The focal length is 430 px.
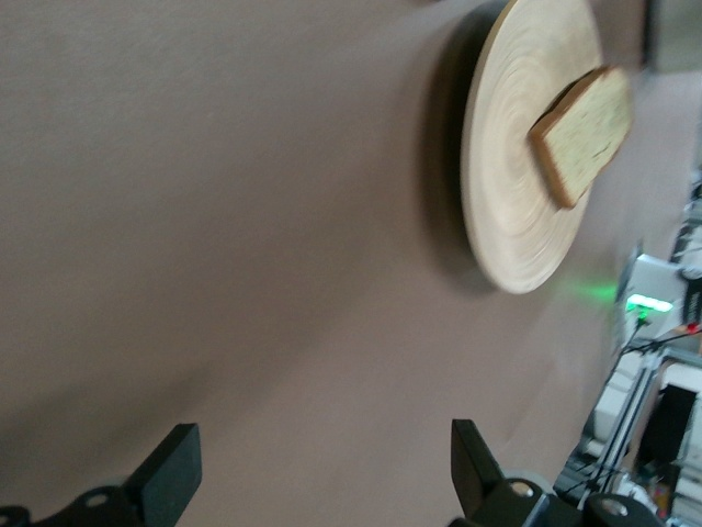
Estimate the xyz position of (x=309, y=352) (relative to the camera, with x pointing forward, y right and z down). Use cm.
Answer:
(30.2, -3.2, 6.0)

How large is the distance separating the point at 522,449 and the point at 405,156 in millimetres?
546

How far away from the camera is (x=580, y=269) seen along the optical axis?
718 mm

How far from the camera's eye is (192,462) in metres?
0.143

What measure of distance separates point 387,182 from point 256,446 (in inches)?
8.32

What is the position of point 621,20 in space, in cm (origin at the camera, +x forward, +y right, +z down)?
(64.6, 40.9, -38.0)

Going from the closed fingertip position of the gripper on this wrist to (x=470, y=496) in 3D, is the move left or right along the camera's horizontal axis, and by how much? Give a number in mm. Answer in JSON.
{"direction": "right", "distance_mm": 44}

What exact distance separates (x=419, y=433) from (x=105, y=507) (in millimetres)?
370

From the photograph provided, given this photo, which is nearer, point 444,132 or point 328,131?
point 328,131

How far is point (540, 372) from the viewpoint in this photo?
66.3 cm

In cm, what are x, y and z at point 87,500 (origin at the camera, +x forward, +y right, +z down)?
(10.3, -6.5, 5.7)

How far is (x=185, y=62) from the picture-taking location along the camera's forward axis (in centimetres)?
20.7

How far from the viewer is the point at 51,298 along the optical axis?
18.4 centimetres

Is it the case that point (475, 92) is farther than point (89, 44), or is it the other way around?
point (475, 92)

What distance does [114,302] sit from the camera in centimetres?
20.3

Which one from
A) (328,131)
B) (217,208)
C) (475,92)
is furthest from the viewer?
(475,92)

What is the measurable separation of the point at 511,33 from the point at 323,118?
209 millimetres

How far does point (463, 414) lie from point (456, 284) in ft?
0.546

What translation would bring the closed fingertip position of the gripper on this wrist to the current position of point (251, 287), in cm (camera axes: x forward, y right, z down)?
(9.4, -5.2, -5.1)

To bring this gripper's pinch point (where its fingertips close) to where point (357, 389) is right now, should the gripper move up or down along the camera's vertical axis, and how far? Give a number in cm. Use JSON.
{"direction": "down", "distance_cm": 3.6}

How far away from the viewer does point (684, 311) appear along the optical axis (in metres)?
0.884

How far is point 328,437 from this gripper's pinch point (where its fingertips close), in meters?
0.182

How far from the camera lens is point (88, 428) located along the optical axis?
8.05 inches

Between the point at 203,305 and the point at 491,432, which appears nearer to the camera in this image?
the point at 203,305

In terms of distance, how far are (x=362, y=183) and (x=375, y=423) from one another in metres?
0.208

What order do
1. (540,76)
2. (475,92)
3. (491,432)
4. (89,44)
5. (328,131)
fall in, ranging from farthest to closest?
(491,432)
(540,76)
(475,92)
(328,131)
(89,44)

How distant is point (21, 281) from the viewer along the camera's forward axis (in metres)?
0.176
